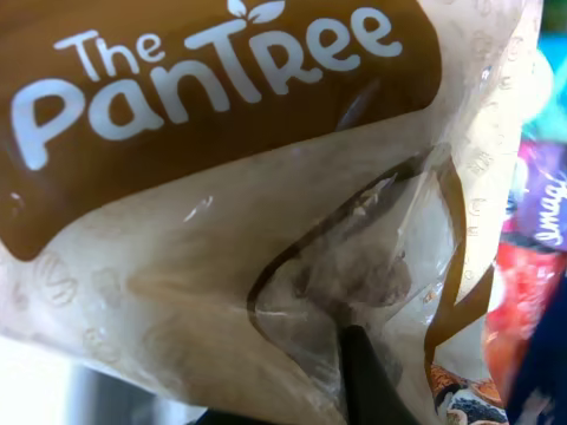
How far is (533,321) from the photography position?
19.1cm

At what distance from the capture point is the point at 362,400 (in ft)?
0.19

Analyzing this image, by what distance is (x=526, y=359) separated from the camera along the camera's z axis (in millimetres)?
197

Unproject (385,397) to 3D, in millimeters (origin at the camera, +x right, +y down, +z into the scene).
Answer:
(16, 29, 60)

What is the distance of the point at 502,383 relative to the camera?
0.669 ft

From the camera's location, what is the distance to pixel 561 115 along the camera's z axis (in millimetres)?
175

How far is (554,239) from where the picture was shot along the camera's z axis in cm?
18.0

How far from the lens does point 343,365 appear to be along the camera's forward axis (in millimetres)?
71

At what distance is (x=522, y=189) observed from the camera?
189 mm

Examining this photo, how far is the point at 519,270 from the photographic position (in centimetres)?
19.0
